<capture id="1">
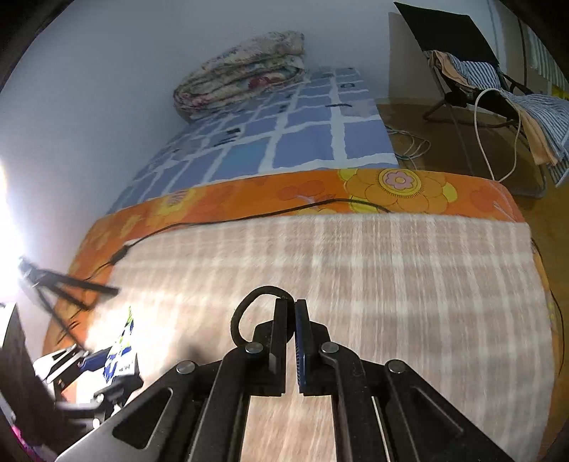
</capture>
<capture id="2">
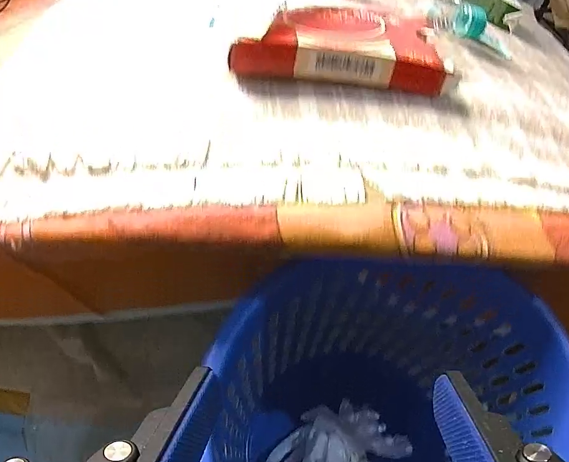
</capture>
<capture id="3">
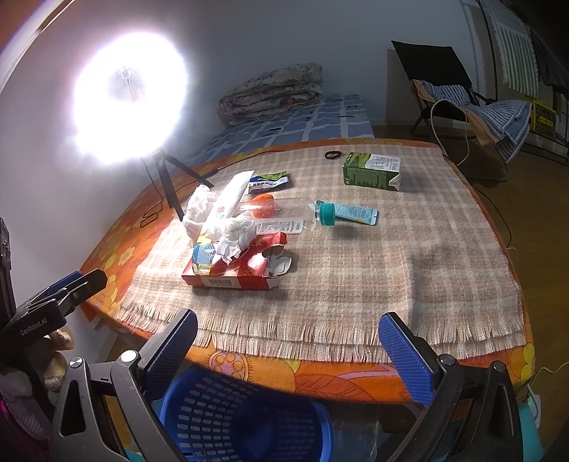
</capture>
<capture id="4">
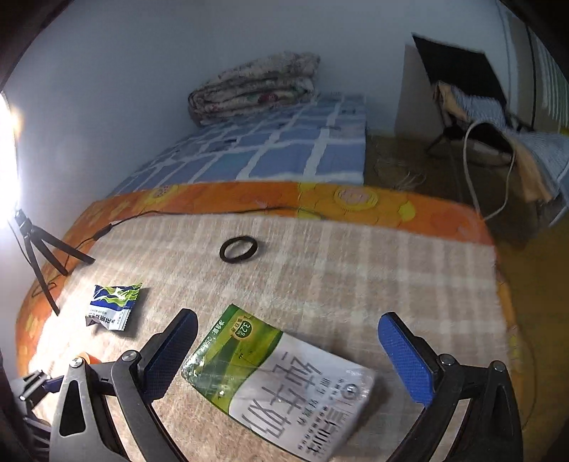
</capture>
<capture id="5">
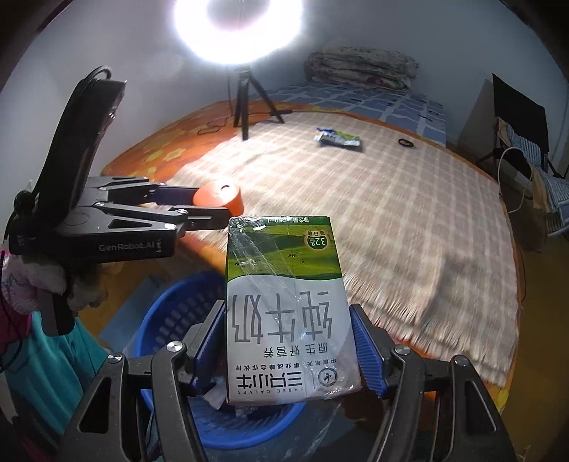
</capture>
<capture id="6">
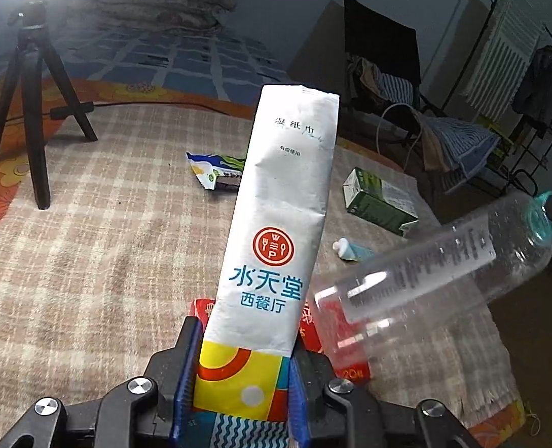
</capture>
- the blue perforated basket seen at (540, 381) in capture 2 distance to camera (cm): 22.0
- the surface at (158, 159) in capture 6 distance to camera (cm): 35.6
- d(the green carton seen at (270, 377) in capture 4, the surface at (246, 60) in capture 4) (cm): 145.4
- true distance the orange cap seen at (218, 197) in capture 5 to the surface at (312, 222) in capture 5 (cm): 9.7
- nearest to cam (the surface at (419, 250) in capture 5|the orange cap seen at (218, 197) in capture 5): orange cap seen at (218, 197) in capture 5
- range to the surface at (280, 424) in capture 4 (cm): 8.7
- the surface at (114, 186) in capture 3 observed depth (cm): 72.1
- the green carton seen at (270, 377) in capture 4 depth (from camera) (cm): 10.6
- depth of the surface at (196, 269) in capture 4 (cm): 22.8
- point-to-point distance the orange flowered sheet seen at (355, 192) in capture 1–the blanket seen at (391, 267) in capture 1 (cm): 12.4
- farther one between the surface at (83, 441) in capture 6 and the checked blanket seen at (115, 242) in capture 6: checked blanket seen at (115, 242) in capture 6
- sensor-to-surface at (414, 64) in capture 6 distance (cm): 154.5
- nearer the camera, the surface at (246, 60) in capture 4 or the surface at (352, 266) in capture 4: surface at (352, 266) in capture 4
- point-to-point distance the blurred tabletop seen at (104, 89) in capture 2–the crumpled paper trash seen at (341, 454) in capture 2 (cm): 37.5
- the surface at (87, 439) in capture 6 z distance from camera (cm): 5.3
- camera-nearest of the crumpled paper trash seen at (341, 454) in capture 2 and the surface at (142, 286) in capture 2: surface at (142, 286) in capture 2
